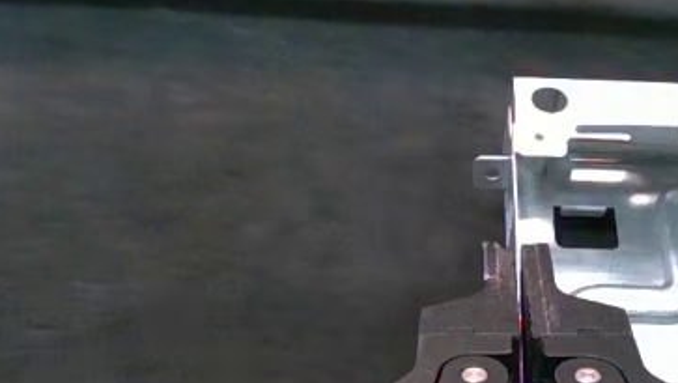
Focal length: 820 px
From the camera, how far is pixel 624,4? I'd estimate 8.5 inches.
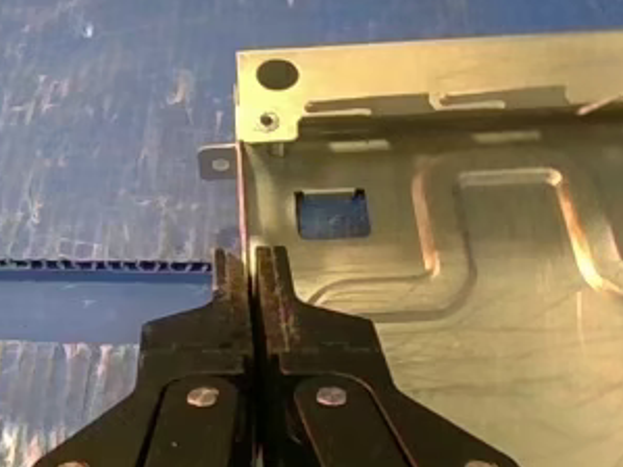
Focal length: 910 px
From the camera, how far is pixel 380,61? I'd estimate 7.7 inches.
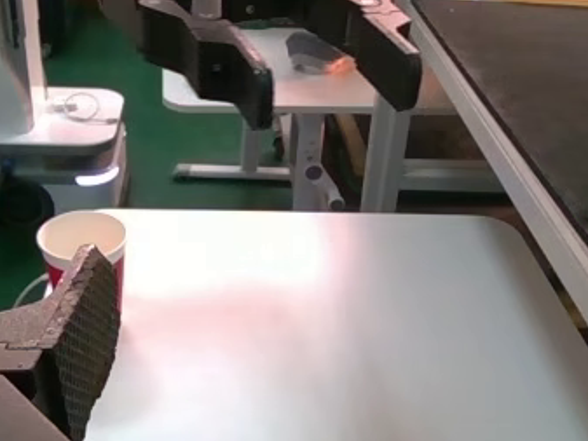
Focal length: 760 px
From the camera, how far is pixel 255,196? I'd estimate 108.1 inches.
